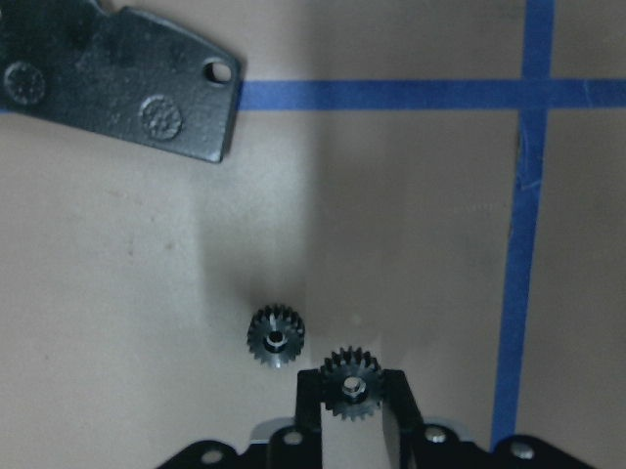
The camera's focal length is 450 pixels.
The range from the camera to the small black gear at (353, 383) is 15.4 cm.
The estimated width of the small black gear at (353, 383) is 1.9 cm.
